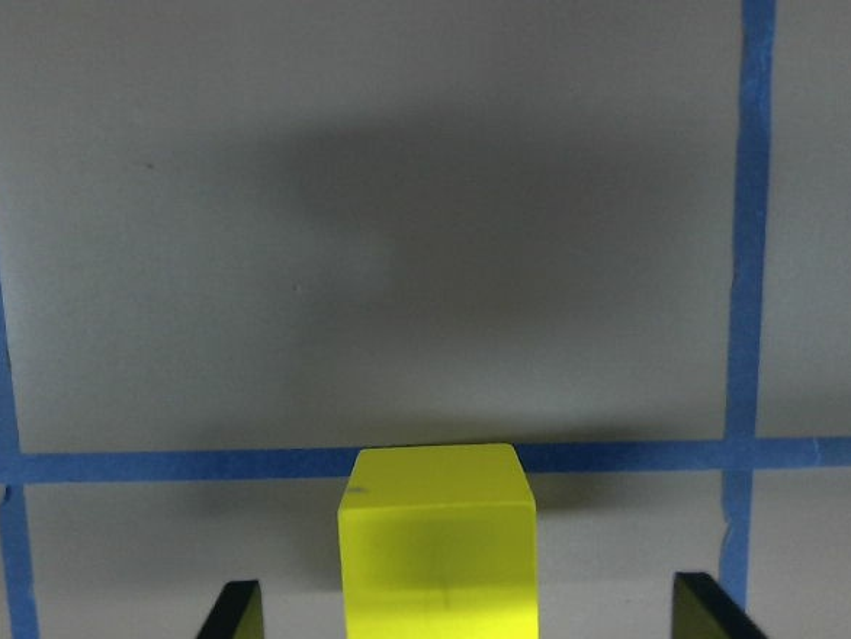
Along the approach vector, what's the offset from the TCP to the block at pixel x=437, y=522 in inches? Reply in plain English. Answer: Around 0.3 inches forward.
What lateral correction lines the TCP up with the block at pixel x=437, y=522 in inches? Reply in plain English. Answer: 0.2 inches to the left to line up with the block at pixel x=437, y=522.
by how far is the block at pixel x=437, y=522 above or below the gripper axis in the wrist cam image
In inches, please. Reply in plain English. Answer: Move 0.6 inches up.
